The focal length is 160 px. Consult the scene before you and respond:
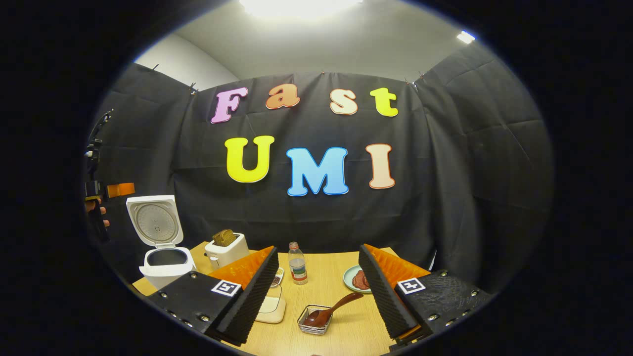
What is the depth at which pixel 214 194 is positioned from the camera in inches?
32.70

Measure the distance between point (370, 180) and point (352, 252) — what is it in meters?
0.461

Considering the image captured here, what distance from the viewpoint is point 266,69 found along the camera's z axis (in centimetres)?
172.7

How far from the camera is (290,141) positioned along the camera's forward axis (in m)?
0.893

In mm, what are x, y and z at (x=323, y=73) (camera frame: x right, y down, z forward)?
(39, -944, 962)

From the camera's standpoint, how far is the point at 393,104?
94.1 centimetres

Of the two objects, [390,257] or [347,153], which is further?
[347,153]

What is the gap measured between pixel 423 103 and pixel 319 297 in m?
1.547

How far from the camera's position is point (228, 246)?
495mm

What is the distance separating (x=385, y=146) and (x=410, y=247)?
753 millimetres

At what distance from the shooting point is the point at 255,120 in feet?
2.906

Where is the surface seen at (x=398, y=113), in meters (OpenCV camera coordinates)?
(0.566, -0.546, 0.933)

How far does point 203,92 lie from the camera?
79.7cm

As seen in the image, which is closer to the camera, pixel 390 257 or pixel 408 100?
pixel 390 257

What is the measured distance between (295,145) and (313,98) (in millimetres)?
405

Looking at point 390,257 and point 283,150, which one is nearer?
point 390,257

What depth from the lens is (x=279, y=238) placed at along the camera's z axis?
2.783 ft
